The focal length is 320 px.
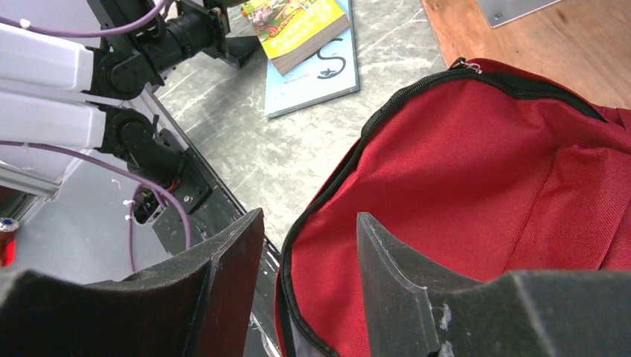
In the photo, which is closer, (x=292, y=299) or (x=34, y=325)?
(x=34, y=325)

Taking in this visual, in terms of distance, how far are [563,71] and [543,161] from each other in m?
0.14

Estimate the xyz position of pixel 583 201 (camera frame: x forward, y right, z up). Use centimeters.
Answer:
(23.0, 18.9, -1.8)

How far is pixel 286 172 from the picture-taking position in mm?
451

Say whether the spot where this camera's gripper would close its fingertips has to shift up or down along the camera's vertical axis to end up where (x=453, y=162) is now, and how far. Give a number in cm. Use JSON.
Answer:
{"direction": "up", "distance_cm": 3.0}

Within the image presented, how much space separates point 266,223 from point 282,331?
17.9 cm

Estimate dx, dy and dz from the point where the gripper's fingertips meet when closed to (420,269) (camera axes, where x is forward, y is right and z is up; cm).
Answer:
(-7.0, 3.0, -0.4)

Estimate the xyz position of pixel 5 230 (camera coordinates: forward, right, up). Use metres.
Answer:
(0.672, -0.664, -0.112)

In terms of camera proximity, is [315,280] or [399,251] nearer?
[399,251]

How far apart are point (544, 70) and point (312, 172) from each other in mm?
287

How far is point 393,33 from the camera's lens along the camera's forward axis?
46.2 centimetres

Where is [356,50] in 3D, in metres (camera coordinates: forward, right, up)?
(0.479, 0.053, 0.189)

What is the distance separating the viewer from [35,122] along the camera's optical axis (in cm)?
35.4

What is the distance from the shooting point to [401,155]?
0.25 m

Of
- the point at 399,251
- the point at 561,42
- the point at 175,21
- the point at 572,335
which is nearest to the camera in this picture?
the point at 572,335

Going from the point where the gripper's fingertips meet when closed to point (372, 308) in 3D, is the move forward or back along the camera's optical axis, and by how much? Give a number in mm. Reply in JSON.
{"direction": "back", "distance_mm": 50}

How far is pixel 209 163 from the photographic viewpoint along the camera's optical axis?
52.3 cm

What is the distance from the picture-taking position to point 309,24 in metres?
0.48

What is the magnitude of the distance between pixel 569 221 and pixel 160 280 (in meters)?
0.28

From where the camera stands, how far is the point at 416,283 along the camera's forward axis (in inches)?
2.65

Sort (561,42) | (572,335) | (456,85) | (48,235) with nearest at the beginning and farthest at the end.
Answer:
(572,335)
(456,85)
(561,42)
(48,235)

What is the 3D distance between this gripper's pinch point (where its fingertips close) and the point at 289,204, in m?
0.28

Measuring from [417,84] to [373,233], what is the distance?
6.74 inches

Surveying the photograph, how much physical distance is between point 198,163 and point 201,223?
0.11 metres

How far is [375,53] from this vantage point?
463 millimetres

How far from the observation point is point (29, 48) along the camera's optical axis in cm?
33.3
